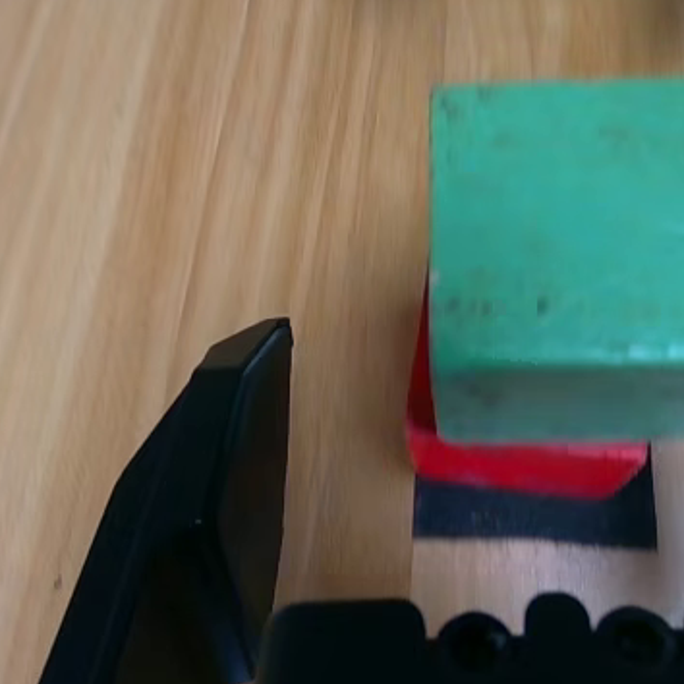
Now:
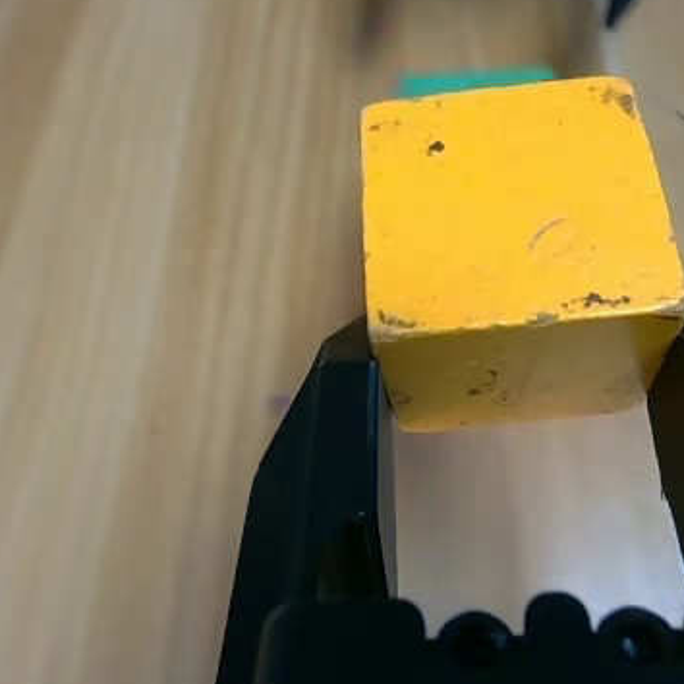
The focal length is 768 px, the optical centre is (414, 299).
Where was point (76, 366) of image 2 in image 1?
out of view
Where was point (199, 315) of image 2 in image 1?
[132, 401]
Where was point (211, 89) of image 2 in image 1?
[176, 50]
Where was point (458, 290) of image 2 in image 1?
moved
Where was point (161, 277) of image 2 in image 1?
[83, 336]
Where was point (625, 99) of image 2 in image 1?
moved
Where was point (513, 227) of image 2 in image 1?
moved
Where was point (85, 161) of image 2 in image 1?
out of view
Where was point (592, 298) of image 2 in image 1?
moved
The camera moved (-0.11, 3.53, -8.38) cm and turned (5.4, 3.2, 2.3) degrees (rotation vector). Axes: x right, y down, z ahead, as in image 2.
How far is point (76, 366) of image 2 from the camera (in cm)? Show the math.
Same point in image 1: out of view, so can't triangulate
Depth ≈ 23.6 cm
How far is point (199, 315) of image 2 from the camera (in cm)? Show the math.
Same point in image 1: (132, 401)
Lens distortion: small
Without the rotation = (132, 401) rotated by (-5.4, -3.2, -2.3) degrees = (83, 492)
Shift in y = 492 − 315 = 177 px
Pixels from centre = 492 − 299 = 193 px
Depth = (focal length × move down − pixels from centre × move ahead) / shift = (768 × 3.53 − 193 × (-8.38)) / 177 = (2711.04 − (-1617.34)) / 177 = 4328.38 / 177 = 24.5 cm
